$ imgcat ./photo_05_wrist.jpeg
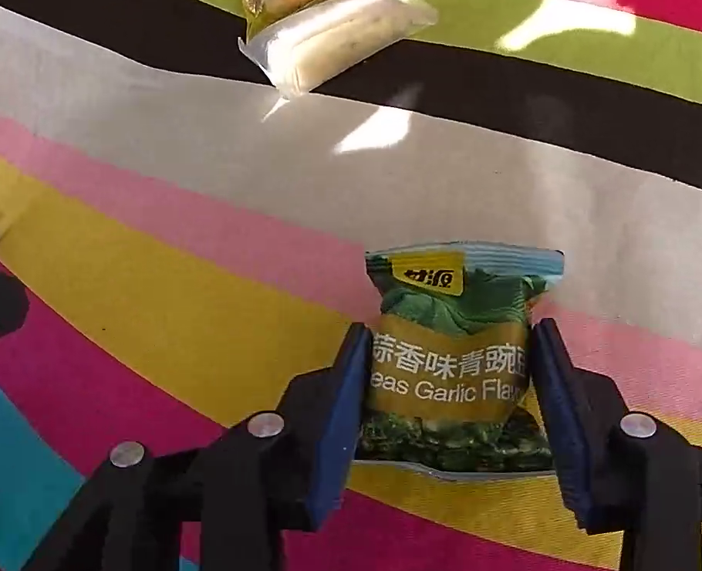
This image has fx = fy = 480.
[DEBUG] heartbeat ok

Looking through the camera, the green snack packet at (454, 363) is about 10 centimetres away.
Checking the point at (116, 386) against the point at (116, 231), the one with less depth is the point at (116, 386).
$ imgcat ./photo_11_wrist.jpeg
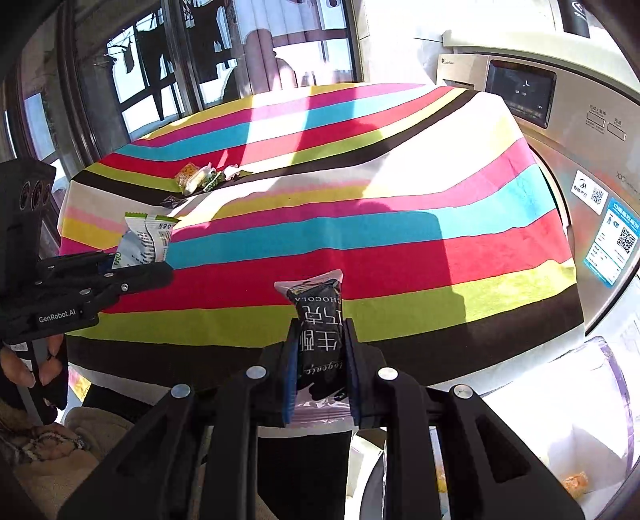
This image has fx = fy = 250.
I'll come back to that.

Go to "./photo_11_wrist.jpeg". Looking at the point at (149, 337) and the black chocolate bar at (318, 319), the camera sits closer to the black chocolate bar at (318, 319).
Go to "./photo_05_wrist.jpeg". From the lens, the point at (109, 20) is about 21 centimetres away.
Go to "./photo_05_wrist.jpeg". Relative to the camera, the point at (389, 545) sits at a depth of 11 centimetres.
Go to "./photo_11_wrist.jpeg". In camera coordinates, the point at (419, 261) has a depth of 24 centimetres.
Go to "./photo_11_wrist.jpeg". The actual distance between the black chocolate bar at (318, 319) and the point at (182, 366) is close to 16 centimetres.
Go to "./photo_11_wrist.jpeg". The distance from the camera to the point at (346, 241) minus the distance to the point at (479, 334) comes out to 11 centimetres.
